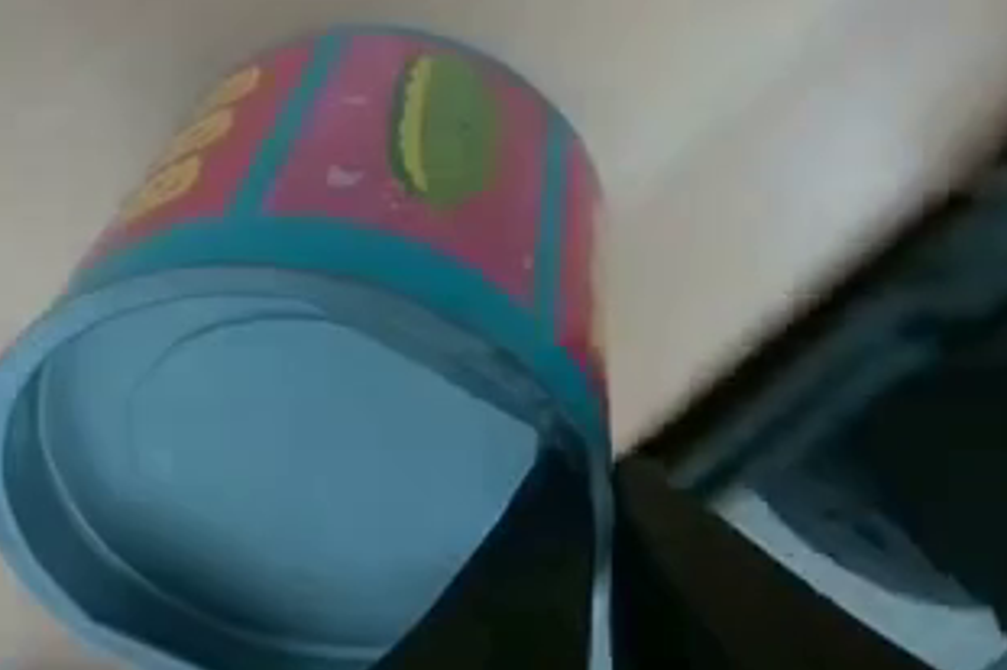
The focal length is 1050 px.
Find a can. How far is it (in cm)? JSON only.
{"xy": [299, 373], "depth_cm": 11.3}
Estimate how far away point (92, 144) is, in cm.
15.8
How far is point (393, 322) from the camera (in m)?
0.09
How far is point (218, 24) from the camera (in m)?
0.15
